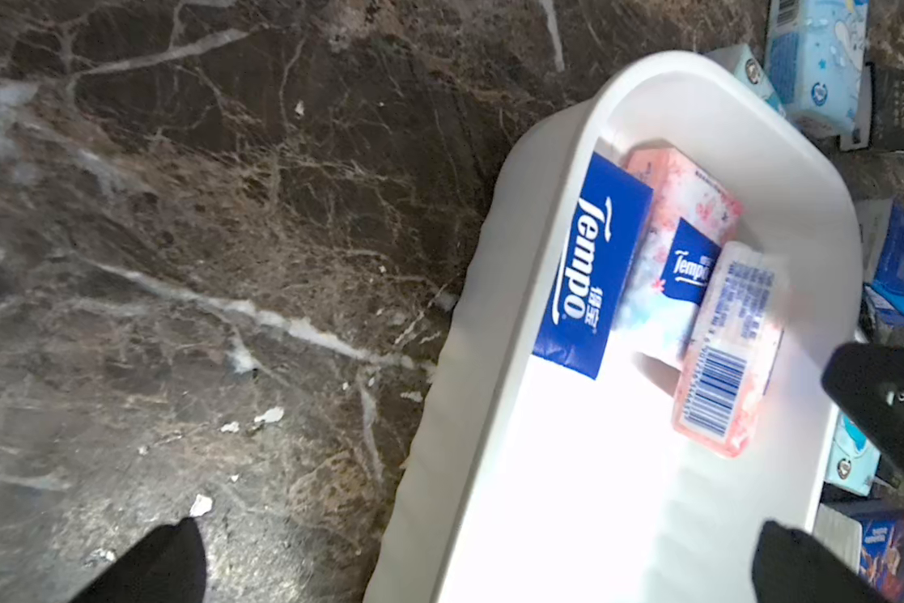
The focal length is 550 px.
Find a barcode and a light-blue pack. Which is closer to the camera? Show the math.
Barcode: pixel (718, 378), depth ≈ 21.5 cm
Light-blue pack: pixel (815, 48), depth ≈ 27.1 cm
Compare the depths: 21.5 < 27.1
Answer: barcode
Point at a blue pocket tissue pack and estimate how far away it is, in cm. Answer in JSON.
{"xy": [901, 256], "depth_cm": 32.1}
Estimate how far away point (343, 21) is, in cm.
18.1
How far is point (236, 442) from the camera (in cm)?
17.0
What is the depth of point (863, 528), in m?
0.313
